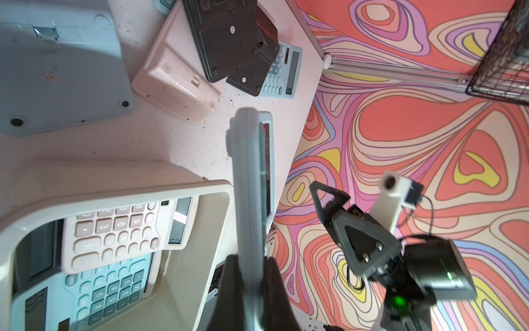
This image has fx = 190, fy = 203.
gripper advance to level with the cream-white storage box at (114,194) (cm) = 6.3
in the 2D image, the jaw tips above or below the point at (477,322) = above
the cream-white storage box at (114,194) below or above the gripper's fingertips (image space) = above
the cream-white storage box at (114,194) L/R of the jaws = left
